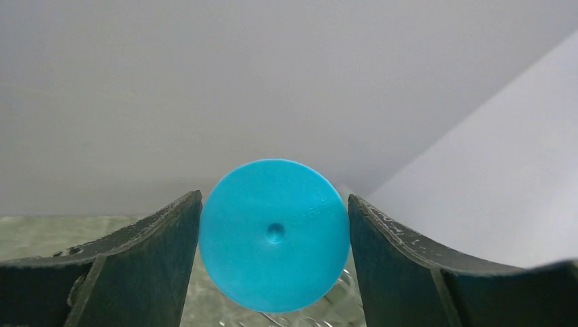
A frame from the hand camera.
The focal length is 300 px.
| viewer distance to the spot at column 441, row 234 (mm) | 881 |
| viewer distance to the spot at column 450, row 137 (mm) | 891 |
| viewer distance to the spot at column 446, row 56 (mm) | 653 |
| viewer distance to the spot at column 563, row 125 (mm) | 697 |
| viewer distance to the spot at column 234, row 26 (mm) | 438 |
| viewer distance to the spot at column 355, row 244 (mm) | 130 |
